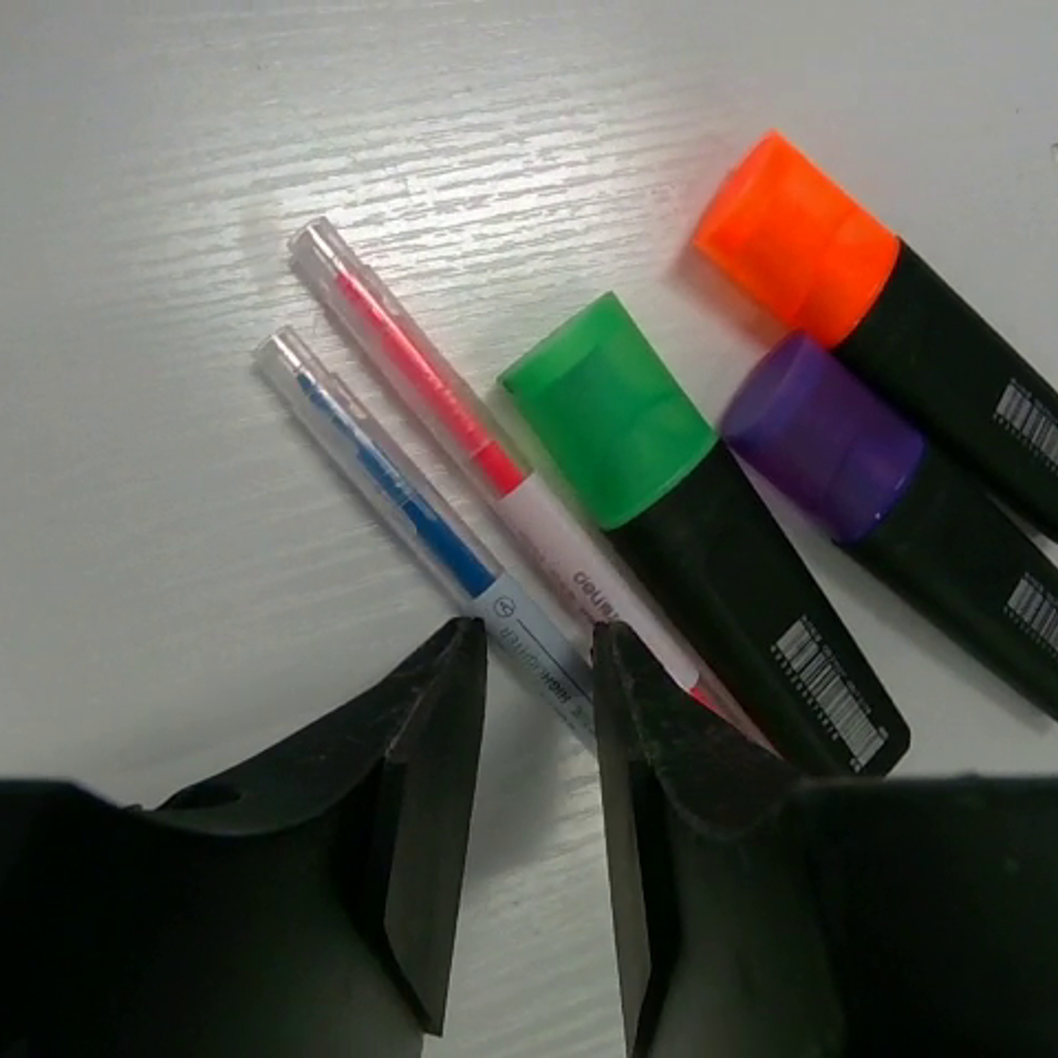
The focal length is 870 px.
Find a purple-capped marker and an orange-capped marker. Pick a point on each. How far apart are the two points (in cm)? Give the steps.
Purple-capped marker: pixel (805, 424), depth ~ 15.3 cm
Orange-capped marker: pixel (785, 232), depth ~ 15.1 cm
Difference in the image plane ~ 3.4 cm
Depth difference = 15.3 - 15.1 = 0.2 cm
Distance = sqrt(difference in the image plane**2 + depth difference**2) = sqrt(3.4**2 + 0.2**2) = 3.4 cm
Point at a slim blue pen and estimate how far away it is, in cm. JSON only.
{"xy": [316, 395], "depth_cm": 14.2}
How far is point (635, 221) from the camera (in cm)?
15.8
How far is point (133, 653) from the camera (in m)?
0.14
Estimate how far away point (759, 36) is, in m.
0.16
